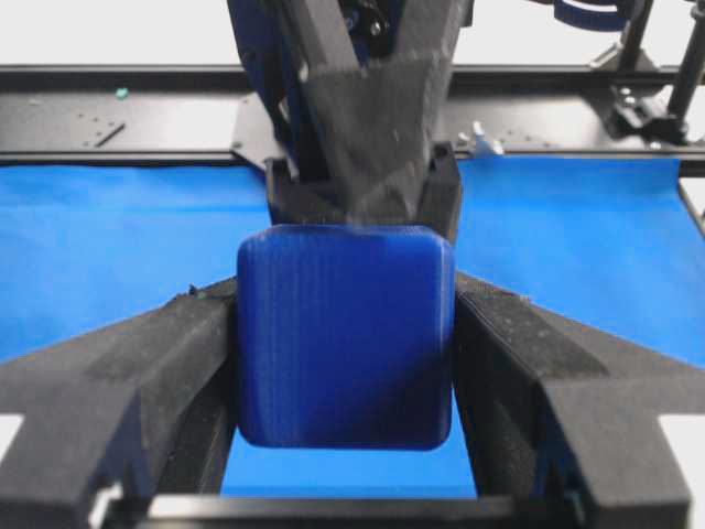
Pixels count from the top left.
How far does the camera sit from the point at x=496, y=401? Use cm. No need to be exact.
In camera coordinates, the point at x=496, y=401 has a depth of 13 cm.
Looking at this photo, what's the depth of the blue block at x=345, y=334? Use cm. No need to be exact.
The distance from the camera to the blue block at x=345, y=334 is 15 cm.
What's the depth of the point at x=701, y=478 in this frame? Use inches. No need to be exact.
The z-distance from the camera to the point at x=701, y=478 is 3 in.
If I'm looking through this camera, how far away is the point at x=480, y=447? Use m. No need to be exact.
The point at x=480, y=447 has a depth from the camera of 0.14 m.
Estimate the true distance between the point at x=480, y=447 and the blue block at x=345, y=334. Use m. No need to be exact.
Measured point to point, the point at x=480, y=447 and the blue block at x=345, y=334 are 0.04 m apart.
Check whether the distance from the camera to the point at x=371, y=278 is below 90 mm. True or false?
false
